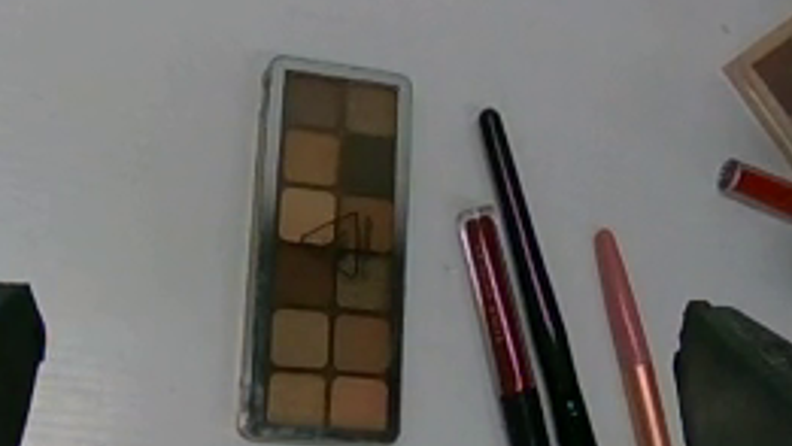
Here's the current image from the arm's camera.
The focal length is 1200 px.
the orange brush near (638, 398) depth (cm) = 42
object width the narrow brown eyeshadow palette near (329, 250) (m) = 0.05
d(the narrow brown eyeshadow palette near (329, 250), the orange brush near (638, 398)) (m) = 0.12
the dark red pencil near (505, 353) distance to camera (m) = 0.41
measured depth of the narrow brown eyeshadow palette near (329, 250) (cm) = 40
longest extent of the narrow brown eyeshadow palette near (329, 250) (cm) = 13
